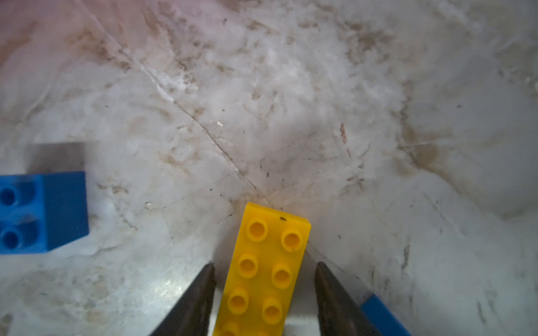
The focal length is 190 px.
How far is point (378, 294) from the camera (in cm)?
9.7
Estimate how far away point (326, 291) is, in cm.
7.8
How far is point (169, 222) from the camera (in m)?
0.097
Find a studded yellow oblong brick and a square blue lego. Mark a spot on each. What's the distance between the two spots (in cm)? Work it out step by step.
Studded yellow oblong brick: pixel (273, 232), depth ≈ 8.5 cm
Square blue lego: pixel (43, 209), depth ≈ 7.8 cm
Difference in the image plane ≈ 9.7 cm
Depth difference = 8.5 − 7.8 = 0.7 cm
Total distance = √(difference in the image plane² + depth difference²) = √(9.7² + 0.7²) = 9.7 cm
